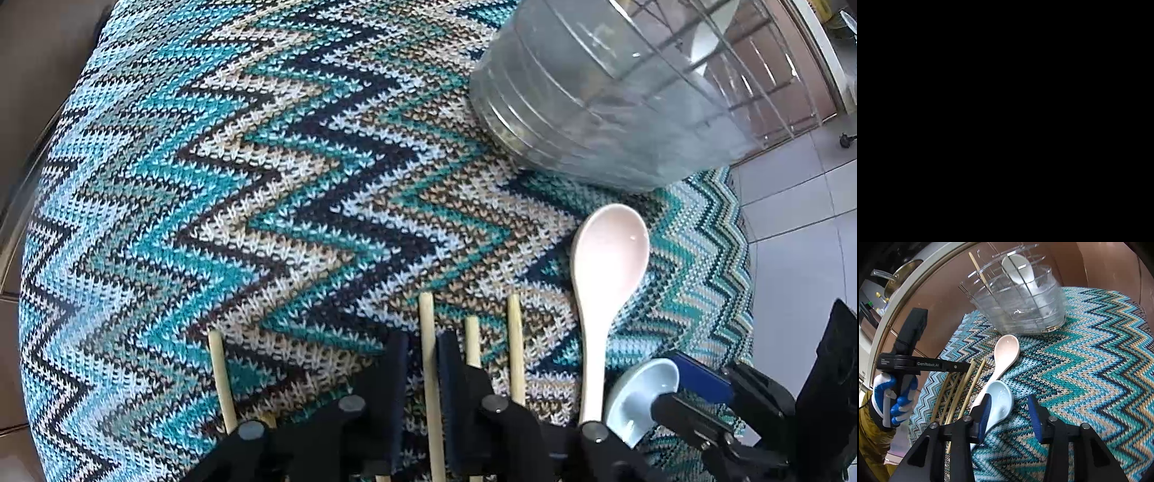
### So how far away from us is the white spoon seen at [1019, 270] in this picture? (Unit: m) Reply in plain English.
Approximately 0.093 metres.

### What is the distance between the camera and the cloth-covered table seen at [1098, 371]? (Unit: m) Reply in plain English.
Estimated at 0.105 metres.

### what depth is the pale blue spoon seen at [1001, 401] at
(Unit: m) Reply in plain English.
Depth: 0.134 metres.

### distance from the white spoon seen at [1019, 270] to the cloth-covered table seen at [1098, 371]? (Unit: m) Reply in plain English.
Just about 0.150 metres.

